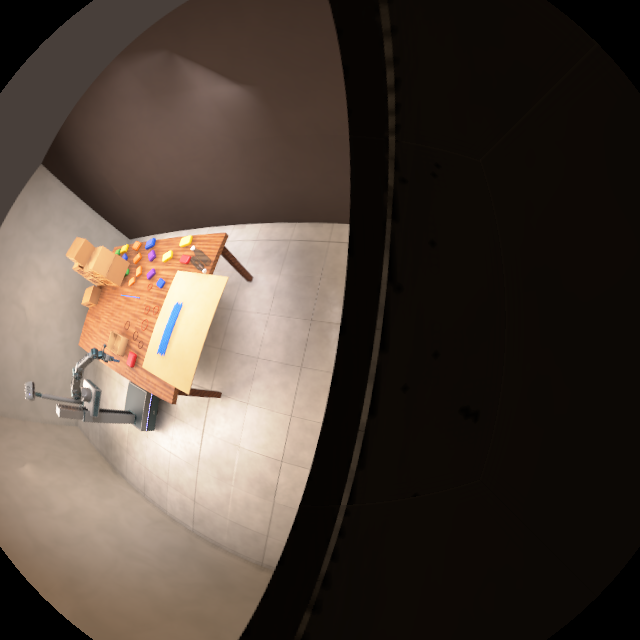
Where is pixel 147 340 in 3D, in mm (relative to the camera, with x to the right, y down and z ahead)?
(-1477, 176, 1645)

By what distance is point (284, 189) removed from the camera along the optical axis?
6.987 ft

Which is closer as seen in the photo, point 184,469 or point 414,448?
point 414,448

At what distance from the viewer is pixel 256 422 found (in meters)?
2.00

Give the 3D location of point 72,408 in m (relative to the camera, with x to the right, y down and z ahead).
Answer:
(-2.329, 0.833, 1.221)

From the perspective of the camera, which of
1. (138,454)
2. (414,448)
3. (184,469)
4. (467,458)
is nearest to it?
(467,458)

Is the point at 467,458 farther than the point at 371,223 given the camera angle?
Yes

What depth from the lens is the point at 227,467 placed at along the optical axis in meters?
1.90

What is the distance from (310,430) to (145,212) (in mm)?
3754

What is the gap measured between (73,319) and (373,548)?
16.474 feet

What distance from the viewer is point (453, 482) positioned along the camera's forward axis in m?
0.07

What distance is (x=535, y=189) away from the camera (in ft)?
0.14

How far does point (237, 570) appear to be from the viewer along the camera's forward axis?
1.28m

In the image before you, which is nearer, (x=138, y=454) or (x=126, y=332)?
(x=126, y=332)

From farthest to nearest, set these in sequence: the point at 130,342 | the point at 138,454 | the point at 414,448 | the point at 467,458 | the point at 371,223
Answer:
the point at 138,454
the point at 130,342
the point at 414,448
the point at 467,458
the point at 371,223

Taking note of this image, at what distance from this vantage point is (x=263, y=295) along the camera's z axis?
2.40 m

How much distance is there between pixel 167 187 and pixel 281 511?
148.24 inches

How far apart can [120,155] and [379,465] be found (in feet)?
11.28

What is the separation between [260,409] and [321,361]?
0.73m

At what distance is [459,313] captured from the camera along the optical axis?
0.12 meters

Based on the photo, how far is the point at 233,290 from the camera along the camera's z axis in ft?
8.22

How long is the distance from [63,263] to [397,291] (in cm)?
487.4

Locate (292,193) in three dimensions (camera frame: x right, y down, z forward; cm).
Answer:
(-28.2, -129.5, 217.2)
